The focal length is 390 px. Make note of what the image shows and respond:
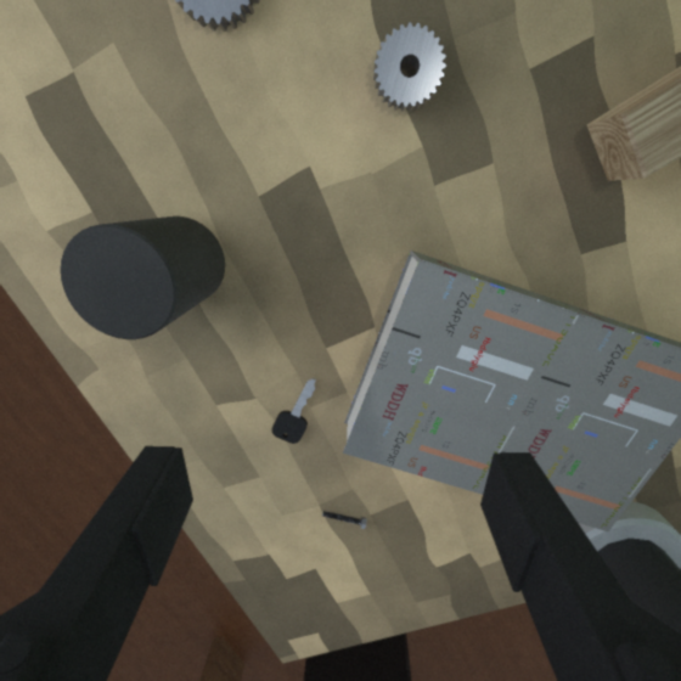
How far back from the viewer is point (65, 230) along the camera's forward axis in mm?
241

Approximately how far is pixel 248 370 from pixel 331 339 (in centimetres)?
6.2

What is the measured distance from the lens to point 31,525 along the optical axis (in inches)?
63.74

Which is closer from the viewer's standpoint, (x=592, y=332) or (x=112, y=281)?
(x=112, y=281)

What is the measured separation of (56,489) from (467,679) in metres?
2.045

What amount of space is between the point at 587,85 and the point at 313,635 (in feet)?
1.533

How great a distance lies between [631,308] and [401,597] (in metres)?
0.295

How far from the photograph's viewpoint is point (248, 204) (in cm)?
23.1

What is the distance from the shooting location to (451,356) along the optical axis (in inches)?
8.71

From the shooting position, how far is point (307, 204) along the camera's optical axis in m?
0.230

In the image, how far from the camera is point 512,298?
0.683 feet

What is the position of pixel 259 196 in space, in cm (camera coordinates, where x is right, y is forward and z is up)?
(-4.8, 22.9, 8.5)

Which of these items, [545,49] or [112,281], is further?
[545,49]

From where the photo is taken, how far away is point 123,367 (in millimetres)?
273

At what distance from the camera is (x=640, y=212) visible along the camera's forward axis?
224 millimetres

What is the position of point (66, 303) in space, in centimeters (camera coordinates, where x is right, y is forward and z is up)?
(-18.2, 25.7, 2.5)

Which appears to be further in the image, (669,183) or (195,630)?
(195,630)
